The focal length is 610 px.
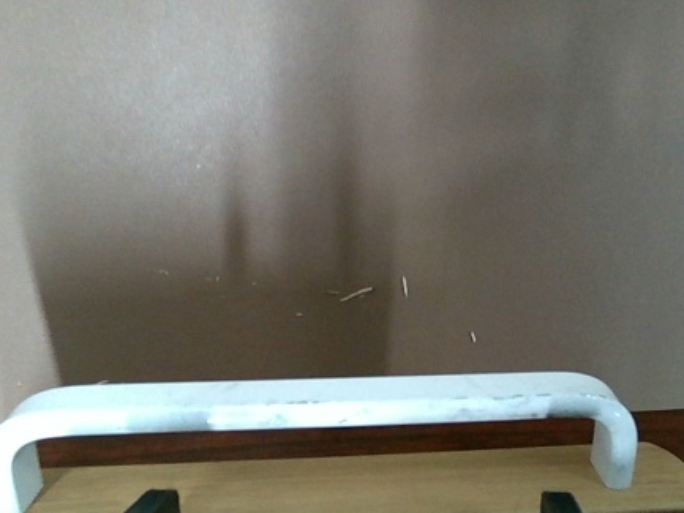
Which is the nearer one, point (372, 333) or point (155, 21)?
point (155, 21)

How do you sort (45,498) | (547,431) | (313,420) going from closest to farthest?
(313,420)
(45,498)
(547,431)

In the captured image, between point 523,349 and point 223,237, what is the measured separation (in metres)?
0.164

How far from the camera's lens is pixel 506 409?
15.4 cm

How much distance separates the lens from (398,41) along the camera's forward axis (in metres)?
0.262

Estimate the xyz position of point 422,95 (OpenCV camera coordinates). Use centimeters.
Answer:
(3.6, -7.1, 27.0)

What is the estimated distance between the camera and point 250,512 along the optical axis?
0.549 ft

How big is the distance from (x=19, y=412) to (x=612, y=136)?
0.256 m

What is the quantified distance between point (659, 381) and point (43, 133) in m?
0.333

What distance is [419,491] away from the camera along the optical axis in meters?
0.172

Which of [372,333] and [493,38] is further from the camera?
[372,333]

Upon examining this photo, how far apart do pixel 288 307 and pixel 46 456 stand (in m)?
0.134

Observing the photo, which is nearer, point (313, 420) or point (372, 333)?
point (313, 420)

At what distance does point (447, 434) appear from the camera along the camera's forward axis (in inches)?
7.97

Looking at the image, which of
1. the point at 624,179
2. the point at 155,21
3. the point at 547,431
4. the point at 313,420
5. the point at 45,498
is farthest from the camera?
the point at 624,179

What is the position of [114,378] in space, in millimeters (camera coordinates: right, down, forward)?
(-115, 62, 321)

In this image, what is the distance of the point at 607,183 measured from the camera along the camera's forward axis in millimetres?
285

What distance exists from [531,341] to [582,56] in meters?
0.144

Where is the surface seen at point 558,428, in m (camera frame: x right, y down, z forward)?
(0.075, 0.060, 0.204)

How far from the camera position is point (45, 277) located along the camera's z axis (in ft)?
0.986

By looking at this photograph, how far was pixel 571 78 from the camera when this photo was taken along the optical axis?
0.878 feet

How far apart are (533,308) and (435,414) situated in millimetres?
174

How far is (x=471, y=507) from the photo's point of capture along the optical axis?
165mm
